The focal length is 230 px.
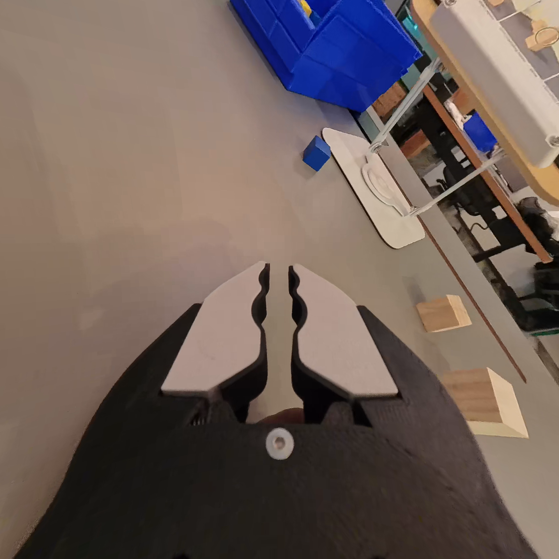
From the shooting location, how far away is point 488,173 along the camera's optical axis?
1.242 meters

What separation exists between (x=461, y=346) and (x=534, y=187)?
0.213 m

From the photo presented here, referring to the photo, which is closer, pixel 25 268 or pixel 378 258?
pixel 25 268

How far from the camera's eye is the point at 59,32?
0.599 ft

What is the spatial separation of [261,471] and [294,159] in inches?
12.50

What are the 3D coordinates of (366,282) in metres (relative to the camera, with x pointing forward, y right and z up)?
(0.274, 0.102, -0.004)

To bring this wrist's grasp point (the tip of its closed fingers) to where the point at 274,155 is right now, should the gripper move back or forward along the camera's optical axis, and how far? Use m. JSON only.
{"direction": "forward", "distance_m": 0.133}

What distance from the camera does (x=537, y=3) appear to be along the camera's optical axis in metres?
0.257

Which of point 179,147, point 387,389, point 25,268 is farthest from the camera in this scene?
point 179,147

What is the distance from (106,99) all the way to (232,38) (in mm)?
268

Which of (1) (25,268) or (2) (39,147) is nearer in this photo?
(1) (25,268)

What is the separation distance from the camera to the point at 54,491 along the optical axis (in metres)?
0.094

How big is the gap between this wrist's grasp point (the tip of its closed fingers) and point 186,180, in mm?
117

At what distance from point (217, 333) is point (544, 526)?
452mm

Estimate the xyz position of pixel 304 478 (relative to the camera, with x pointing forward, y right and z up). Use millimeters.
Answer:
(45, 5, -38)

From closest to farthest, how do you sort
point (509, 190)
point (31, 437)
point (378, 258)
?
1. point (31, 437)
2. point (378, 258)
3. point (509, 190)

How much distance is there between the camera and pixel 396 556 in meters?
0.037

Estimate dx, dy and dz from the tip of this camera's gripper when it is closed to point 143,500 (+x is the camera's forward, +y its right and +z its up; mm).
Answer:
(-103, -25, -48)

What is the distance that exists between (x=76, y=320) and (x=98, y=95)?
17.6 cm

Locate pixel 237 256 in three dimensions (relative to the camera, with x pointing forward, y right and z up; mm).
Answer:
(190, -34, 19)

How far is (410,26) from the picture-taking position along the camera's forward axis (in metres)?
2.845

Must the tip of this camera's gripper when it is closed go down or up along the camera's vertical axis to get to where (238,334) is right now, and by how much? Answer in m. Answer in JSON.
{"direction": "down", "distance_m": 0.027}

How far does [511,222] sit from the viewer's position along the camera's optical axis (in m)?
1.291

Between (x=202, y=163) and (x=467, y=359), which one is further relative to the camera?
(x=467, y=359)

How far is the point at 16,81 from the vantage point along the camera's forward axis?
0.492 feet

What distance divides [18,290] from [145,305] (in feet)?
0.175

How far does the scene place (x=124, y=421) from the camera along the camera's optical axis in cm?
5.7
